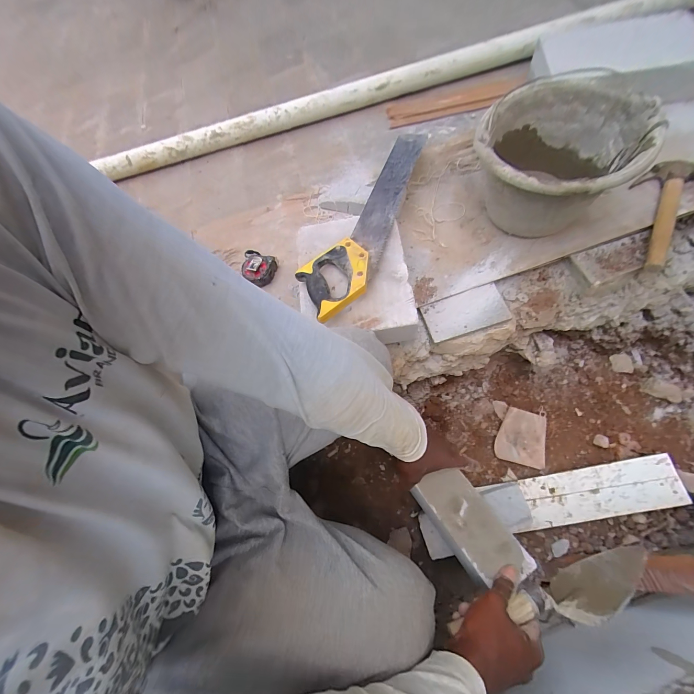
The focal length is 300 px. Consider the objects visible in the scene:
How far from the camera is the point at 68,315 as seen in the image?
0.522 feet

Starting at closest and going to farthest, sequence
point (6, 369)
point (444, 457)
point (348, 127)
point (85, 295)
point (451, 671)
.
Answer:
point (6, 369)
point (85, 295)
point (451, 671)
point (444, 457)
point (348, 127)

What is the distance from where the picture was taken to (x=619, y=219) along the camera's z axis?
568 millimetres

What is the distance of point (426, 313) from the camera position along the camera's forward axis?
22.98 inches

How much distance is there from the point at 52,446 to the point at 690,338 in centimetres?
105.2

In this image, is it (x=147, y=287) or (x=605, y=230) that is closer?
(x=147, y=287)

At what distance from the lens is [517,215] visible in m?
0.531

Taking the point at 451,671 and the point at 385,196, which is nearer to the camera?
the point at 451,671

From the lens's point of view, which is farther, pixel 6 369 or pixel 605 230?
pixel 605 230

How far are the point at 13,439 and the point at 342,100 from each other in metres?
1.064

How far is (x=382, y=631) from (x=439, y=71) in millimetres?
1176

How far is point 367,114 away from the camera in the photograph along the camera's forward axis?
2.804 feet

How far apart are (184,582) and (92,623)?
175mm

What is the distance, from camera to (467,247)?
60.5 cm

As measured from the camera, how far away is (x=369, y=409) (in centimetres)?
32.1

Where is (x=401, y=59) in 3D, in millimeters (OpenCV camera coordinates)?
(177, -941, 986)

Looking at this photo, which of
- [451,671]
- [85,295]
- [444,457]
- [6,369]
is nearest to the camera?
[6,369]

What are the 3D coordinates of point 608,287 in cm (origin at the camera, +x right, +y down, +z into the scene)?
(49.2, -11.2, 56.7)

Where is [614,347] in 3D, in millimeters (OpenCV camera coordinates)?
(617, 1, 695)

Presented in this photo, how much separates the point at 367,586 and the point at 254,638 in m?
0.126

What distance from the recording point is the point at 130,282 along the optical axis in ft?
0.558

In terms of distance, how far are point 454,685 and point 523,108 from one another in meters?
0.835

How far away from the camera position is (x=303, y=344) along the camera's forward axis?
25.4 centimetres
